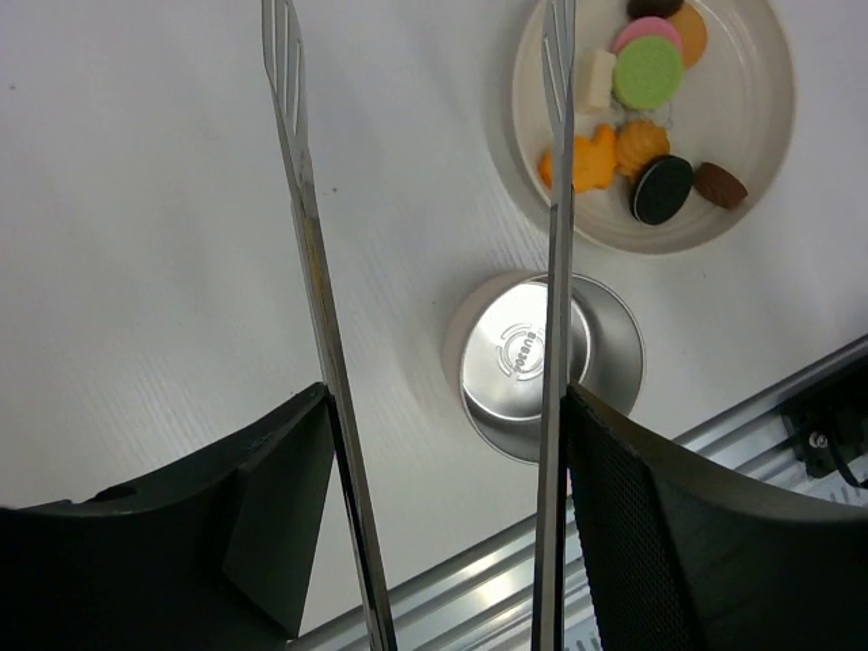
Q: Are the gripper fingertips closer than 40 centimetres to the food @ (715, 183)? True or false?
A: True.
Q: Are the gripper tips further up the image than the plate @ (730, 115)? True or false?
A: False.
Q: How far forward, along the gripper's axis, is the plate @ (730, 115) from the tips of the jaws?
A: 0.272 metres.
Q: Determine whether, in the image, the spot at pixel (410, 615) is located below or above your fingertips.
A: Below.
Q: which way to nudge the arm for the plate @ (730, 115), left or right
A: Right.
